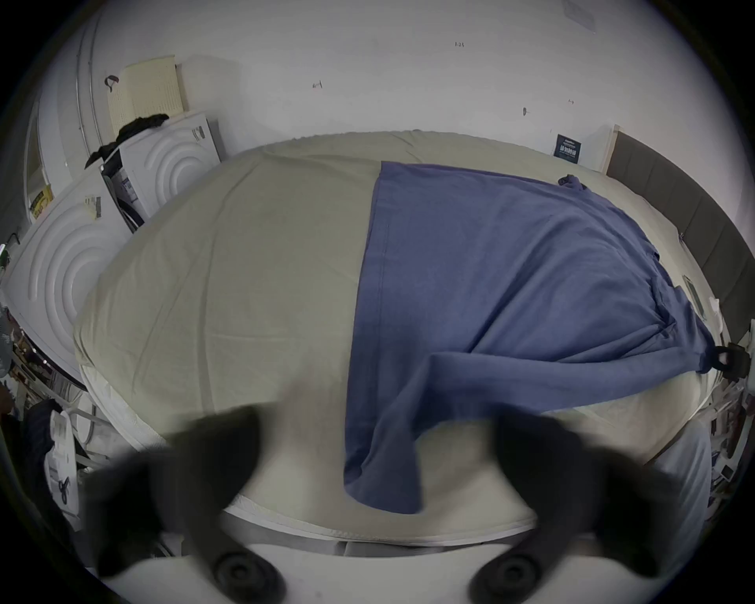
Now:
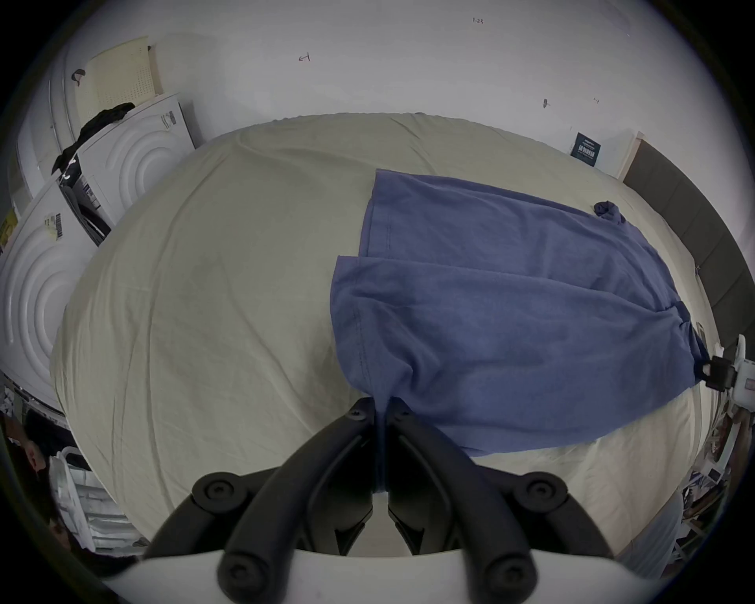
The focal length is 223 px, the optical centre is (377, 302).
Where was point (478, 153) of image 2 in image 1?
[459, 153]
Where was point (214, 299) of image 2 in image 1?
[274, 226]
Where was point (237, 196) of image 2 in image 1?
[280, 180]
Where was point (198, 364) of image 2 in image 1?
[260, 255]
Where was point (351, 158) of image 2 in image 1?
[363, 158]
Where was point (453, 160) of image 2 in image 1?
[438, 157]
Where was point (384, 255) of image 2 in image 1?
[388, 199]
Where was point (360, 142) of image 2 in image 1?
[368, 149]
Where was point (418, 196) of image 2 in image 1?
[410, 174]
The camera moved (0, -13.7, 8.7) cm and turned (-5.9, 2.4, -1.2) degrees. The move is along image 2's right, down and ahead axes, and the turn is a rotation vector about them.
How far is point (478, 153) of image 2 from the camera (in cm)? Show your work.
Same point in image 1: (459, 153)
Lens distortion: too large to triangulate
Depth by eye ≈ 36.0 cm
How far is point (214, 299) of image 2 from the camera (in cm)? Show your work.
Same point in image 1: (274, 226)
Lens distortion: too large to triangulate
Depth by eye ≈ 17.7 cm
